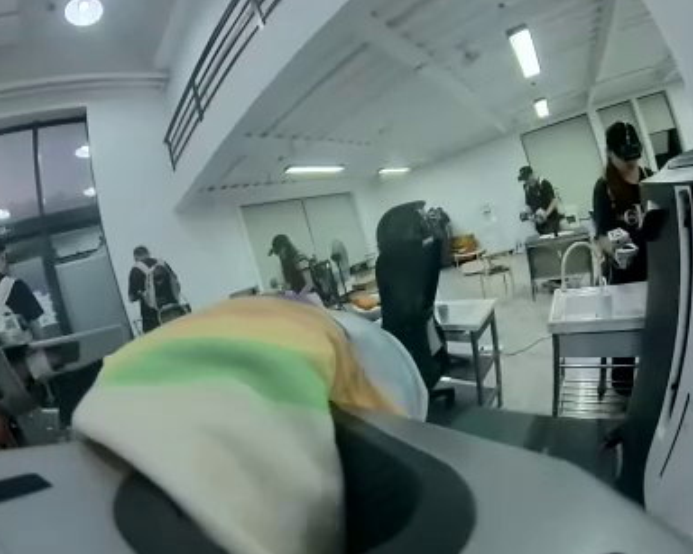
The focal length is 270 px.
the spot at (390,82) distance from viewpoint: 2.65 m
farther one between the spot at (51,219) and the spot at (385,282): the spot at (51,219)
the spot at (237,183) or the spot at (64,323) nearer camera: the spot at (64,323)
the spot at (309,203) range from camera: 6.37 m
